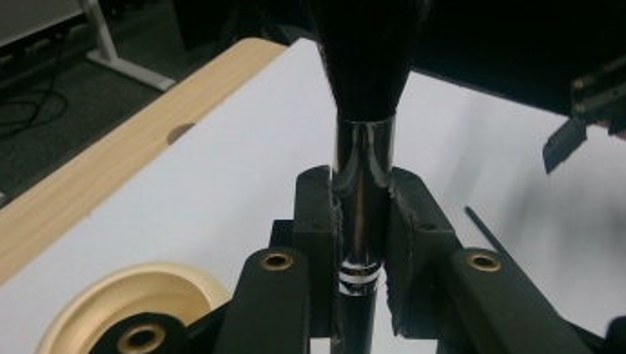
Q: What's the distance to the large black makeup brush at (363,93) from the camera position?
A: It's roughly 79 mm from the lens.
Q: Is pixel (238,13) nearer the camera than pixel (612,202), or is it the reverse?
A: I'd say pixel (612,202).
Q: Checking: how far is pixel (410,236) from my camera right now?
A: Approximately 78 mm.
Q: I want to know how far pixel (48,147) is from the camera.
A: 1394 mm.
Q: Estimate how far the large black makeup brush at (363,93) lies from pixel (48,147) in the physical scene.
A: approx 1620 mm
